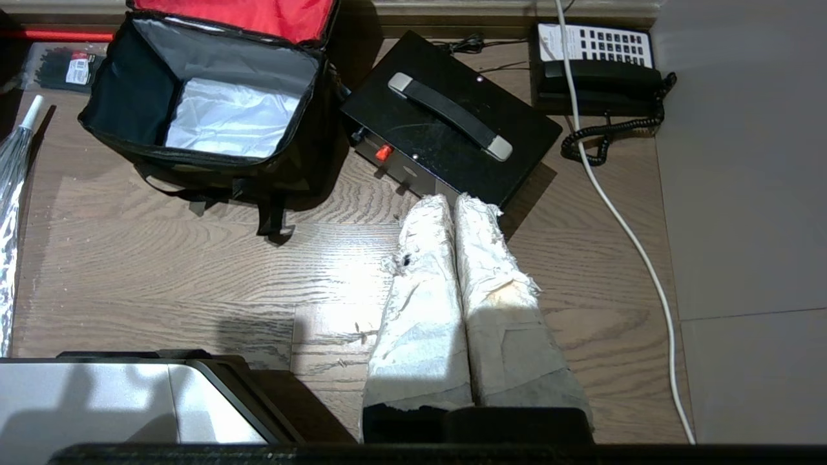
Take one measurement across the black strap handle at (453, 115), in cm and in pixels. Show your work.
Actual span ≈ 20.0 cm
Opposite edges: (393, 76), (510, 153)
Span in the image = √((510 - 393)² + (153 - 76)²) = 140 px
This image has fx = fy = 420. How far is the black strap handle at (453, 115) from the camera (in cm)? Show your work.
Distance = focal length · actual span / span in the image = 420 · 20.0 / 140 = 60.0 cm
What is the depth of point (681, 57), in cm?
65.4
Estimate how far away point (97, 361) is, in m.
0.458
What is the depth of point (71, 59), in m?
0.780
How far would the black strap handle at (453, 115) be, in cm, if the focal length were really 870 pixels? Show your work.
Distance = focal length · actual span / span in the image = 870 · 20.0 / 140 = 124.3 cm
